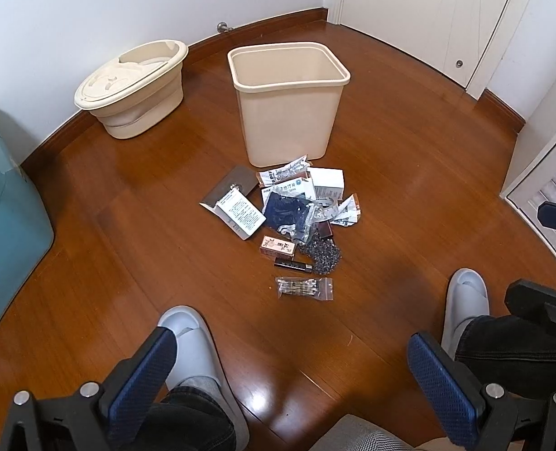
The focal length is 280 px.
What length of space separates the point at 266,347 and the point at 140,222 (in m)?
0.412

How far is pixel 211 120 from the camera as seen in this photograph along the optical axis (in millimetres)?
789

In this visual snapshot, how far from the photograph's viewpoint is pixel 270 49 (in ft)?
1.771

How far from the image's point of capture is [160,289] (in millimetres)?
537

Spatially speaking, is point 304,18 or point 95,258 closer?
point 95,258

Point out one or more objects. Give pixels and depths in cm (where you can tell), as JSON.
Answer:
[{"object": "clear zip bag", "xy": [304, 288]}, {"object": "beige waste bin", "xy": [288, 102], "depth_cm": 46.7}, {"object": "white door", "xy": [448, 4]}, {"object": "beige mop bucket", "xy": [134, 88], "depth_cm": 59.6}]

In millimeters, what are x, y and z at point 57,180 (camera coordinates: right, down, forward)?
(-727, -167, 696)

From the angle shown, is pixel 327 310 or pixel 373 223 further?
pixel 373 223

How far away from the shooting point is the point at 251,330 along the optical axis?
501 millimetres

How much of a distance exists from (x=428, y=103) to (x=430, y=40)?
43.4 cm

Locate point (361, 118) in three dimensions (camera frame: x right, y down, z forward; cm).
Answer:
(26.1, -34.4, 80.8)

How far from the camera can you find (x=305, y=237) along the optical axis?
0.568 meters

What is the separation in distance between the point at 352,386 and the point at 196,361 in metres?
0.292

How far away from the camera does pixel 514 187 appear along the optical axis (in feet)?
2.047

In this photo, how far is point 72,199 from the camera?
656 mm

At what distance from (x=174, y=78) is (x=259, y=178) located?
1.420ft

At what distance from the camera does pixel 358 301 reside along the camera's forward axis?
20.87 inches

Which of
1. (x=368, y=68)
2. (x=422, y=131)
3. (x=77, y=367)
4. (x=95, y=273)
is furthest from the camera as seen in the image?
(x=368, y=68)
